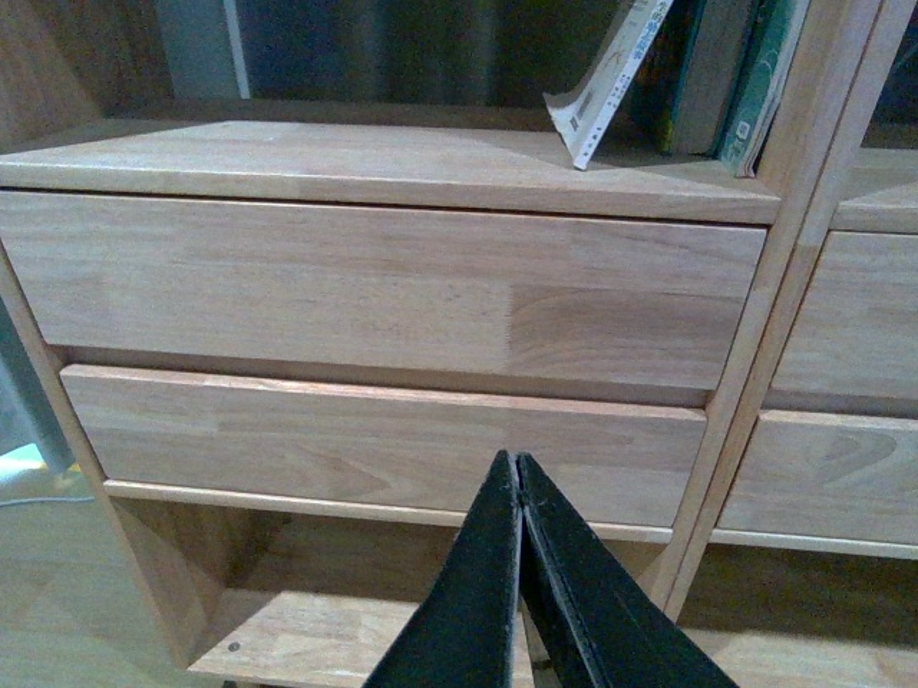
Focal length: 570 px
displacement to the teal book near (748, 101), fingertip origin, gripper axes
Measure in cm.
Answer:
right: 19.7cm; up: 2.2cm; forward: 36.0cm
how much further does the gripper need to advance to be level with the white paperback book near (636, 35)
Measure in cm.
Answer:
35.6cm
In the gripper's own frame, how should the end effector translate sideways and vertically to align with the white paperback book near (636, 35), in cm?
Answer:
right: 11.0cm; up: 6.3cm
